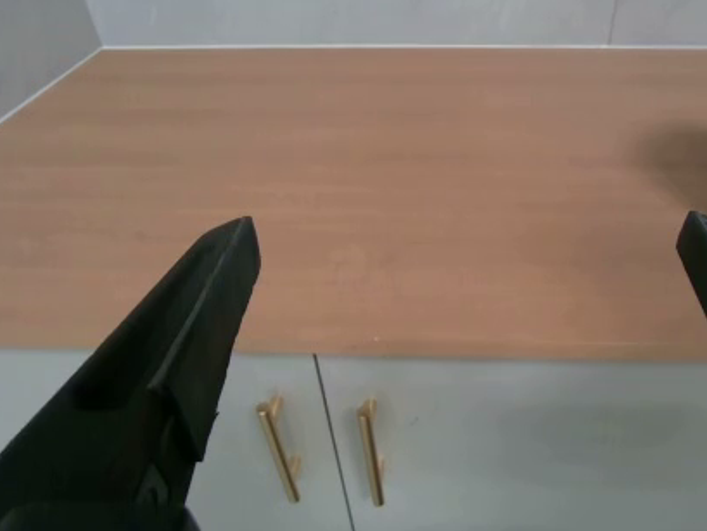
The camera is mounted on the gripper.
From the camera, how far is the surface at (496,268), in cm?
45.5 centimetres
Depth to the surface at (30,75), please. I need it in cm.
79.3 centimetres
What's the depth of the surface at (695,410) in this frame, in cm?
43.3 centimetres
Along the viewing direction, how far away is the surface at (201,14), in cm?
87.0 centimetres
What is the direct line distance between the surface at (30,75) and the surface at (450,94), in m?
0.555 metres
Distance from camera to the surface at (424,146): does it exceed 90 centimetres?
no
